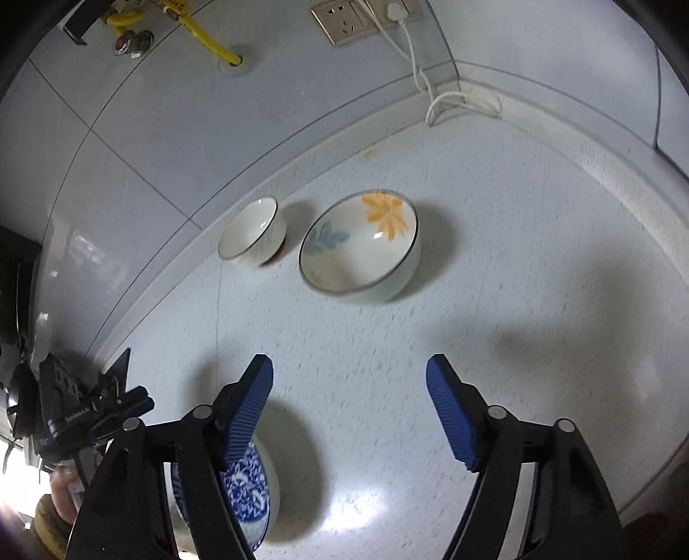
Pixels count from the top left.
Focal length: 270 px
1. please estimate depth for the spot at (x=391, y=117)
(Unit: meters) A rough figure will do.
0.43 m or so.
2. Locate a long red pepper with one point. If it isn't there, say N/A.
N/A
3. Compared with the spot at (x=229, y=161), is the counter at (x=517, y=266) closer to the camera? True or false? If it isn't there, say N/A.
true
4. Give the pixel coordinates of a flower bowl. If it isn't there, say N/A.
(x=361, y=245)
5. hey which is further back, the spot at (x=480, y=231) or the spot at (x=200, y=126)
the spot at (x=200, y=126)
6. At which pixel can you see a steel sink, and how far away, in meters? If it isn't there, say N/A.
N/A
